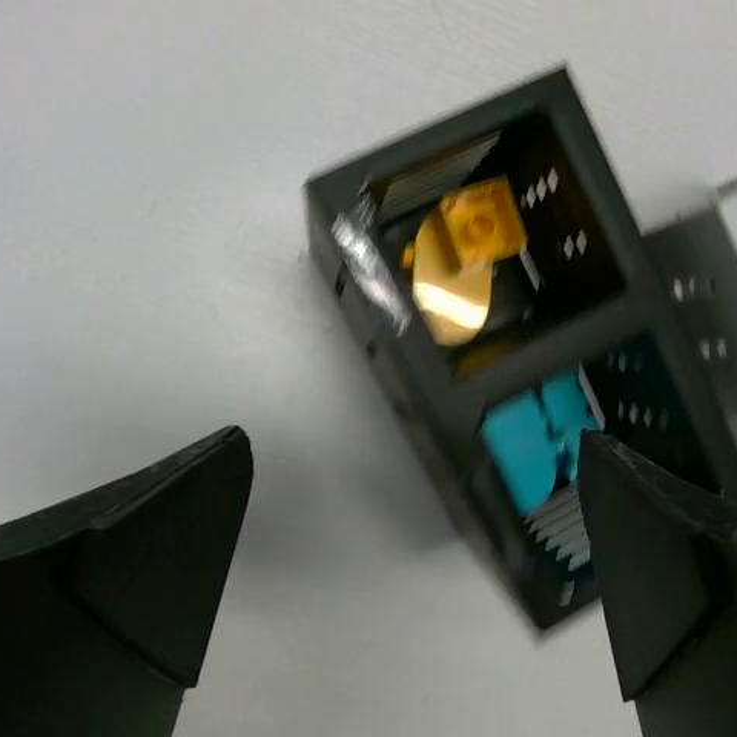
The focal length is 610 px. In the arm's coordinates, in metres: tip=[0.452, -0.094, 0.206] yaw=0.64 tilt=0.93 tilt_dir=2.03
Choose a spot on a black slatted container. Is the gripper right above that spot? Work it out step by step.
Black slatted container: at (579, 277)
Spot straight below the gripper: (347, 413)
Gap right in the picture ≈ 0.090 m
Gap up in the picture ≈ 0.060 m
Picture right, in the arm's axes = (cos(yaw), sin(yaw)) = (cos(0.64), sin(0.64)) = (0.802, 0.597)
Picture up, in the arm's axes = (-sin(yaw), cos(yaw)) = (-0.597, 0.802)
Move = gap right · picture right + gap up · picture up = 0.090 · (0.802, 0.597) + 0.060 · (-0.597, 0.802) = (0.036, 0.102) m
Goal = tip + move = (0.452, -0.094) + (0.036, 0.102) = (0.488, 0.008) m
Distance to move = √(0.036² + 0.102²) = 0.108 m
Lined up (within 0.02 m)? 0.108 ≥ 0.02, so no
